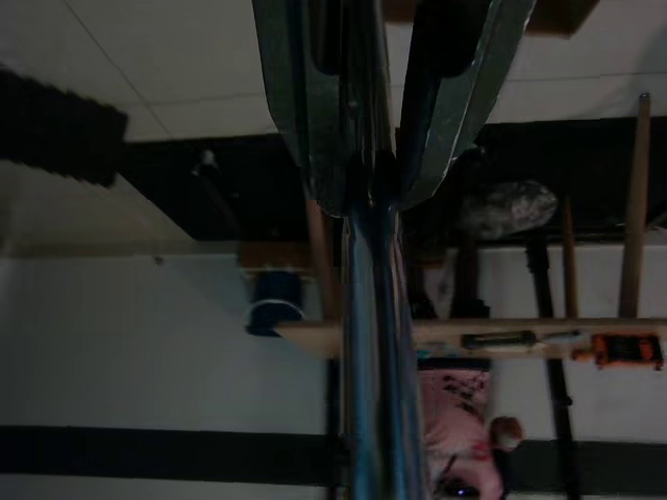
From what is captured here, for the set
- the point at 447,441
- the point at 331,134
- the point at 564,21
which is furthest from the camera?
the point at 447,441

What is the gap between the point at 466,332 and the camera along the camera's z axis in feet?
3.274

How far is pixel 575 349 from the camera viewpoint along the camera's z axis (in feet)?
3.873

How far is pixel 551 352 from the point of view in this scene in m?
1.233

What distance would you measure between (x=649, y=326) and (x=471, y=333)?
385mm

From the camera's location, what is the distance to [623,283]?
3.340ft

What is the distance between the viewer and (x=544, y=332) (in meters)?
0.989

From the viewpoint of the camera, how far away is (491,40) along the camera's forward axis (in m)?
0.062

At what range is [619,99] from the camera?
1.097m

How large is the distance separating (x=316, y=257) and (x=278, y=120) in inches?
40.51

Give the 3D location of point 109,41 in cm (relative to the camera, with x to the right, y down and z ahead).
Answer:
(-50.4, -48.4, 92.7)

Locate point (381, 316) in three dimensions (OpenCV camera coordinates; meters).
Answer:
(0.010, 0.012, 0.082)

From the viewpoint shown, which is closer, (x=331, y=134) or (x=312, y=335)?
(x=331, y=134)

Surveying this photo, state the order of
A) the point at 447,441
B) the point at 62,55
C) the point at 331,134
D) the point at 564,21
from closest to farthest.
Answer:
the point at 331,134
the point at 564,21
the point at 62,55
the point at 447,441

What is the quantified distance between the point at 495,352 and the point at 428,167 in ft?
4.249

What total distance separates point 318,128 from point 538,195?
1552 mm

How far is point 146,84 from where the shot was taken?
1051 millimetres

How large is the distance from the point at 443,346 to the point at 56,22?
3.946ft

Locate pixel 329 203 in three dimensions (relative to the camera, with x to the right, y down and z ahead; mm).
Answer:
(-1, -13, 100)

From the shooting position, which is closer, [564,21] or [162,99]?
[564,21]

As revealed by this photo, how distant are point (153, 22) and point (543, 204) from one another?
1.309 meters

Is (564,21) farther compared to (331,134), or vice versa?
(564,21)

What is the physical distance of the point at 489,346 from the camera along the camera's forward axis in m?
1.000
